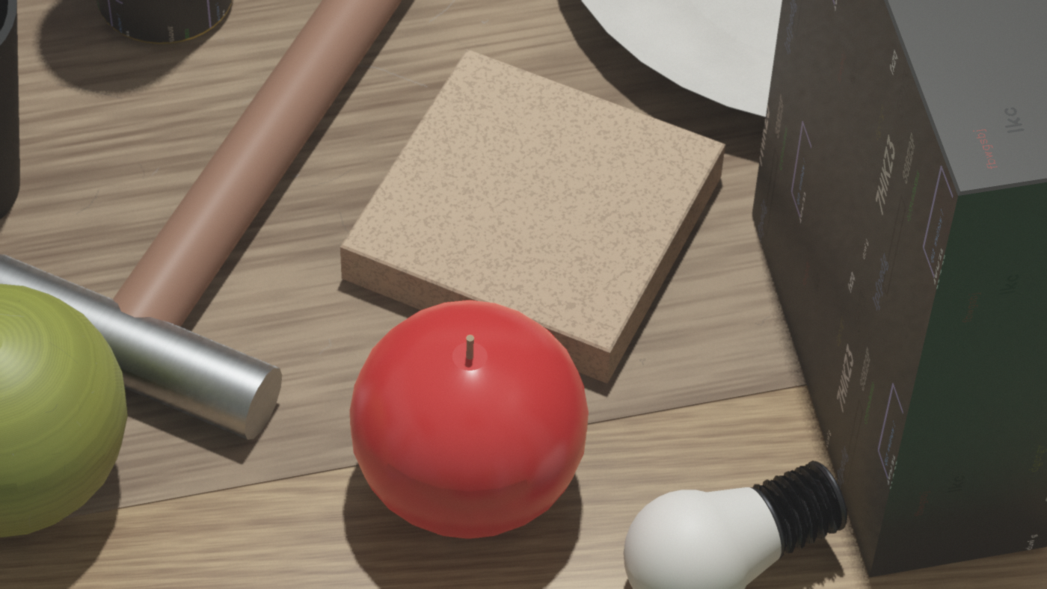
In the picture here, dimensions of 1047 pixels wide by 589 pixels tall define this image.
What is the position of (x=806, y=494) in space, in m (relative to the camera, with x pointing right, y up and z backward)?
(0.094, -0.066, -0.954)

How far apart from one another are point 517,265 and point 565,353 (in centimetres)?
7.3

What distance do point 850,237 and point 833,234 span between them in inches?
0.85

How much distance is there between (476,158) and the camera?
104.8 cm

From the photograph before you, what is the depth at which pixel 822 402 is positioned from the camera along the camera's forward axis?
99.7 centimetres

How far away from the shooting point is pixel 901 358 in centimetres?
88.7

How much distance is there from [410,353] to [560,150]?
0.144 metres

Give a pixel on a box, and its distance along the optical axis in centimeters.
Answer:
[535,208], 103.5 centimeters

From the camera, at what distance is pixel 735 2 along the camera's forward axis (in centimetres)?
111.8

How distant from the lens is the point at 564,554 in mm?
974

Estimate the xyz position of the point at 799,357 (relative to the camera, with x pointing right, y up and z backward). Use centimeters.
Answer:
(9.8, -2.2, -102.1)

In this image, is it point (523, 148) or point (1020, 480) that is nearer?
point (1020, 480)

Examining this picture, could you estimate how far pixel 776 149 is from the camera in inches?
39.62

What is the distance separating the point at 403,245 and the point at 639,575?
6.29 inches

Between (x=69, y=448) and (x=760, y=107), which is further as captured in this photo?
(x=760, y=107)

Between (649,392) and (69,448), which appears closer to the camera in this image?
(69,448)

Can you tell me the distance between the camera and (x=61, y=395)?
924 millimetres

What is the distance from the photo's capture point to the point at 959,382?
0.882 m
